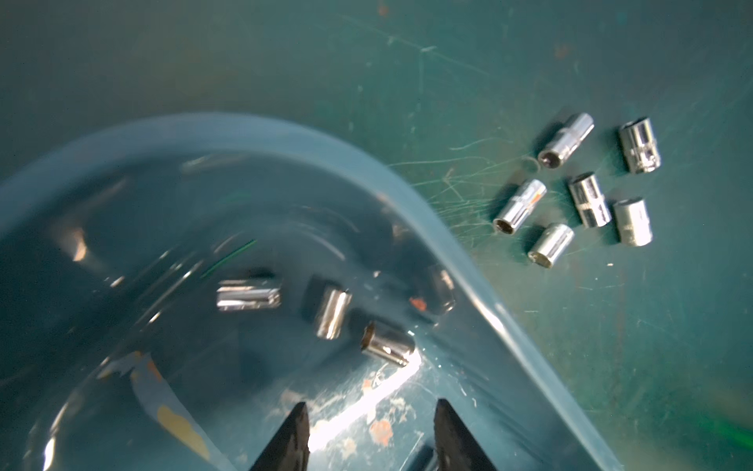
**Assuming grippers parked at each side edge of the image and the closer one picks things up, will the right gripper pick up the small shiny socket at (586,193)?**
yes

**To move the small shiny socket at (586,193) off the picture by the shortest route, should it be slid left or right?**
right

